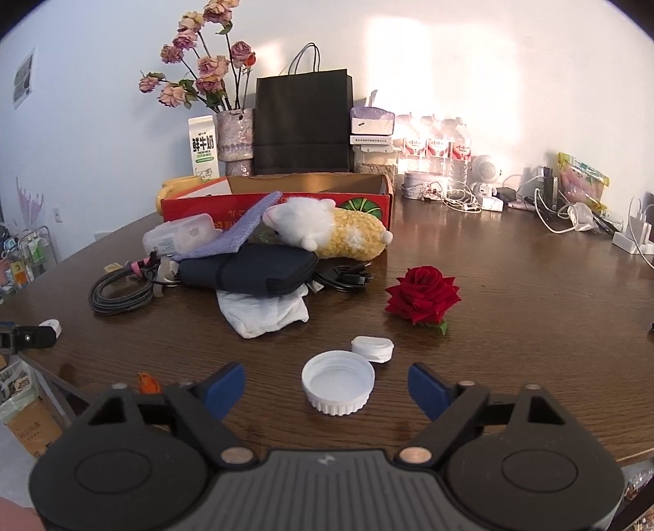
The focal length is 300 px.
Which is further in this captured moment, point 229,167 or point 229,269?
point 229,167

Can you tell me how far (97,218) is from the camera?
3.630 ft

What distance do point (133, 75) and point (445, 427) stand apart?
4.490 ft

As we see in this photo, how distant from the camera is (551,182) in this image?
0.63 metres

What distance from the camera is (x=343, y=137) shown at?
672 millimetres

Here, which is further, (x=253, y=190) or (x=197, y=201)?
(x=253, y=190)

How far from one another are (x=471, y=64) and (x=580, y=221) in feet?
1.68

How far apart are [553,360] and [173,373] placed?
289 mm

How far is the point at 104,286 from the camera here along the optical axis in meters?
0.28

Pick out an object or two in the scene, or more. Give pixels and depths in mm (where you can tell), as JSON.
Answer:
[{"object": "white cloth", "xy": [264, 313], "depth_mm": 237}, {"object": "small white case", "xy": [373, 348], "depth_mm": 191}, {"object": "plush toy", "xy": [327, 229], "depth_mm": 276}, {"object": "red rose", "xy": [423, 295], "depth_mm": 229}, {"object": "red cardboard box", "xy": [286, 195]}, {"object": "white bottle cap", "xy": [338, 387], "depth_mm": 164}]

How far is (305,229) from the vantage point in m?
0.26

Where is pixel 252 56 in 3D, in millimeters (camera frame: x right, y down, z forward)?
(-173, -548, 522)

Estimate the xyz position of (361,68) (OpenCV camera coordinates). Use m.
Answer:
(0.094, -0.627, 0.664)

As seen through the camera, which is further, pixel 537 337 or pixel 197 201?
pixel 197 201

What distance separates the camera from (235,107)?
683 mm

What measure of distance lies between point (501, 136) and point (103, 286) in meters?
0.95

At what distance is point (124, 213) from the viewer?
41.63 inches

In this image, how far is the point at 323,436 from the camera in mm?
151
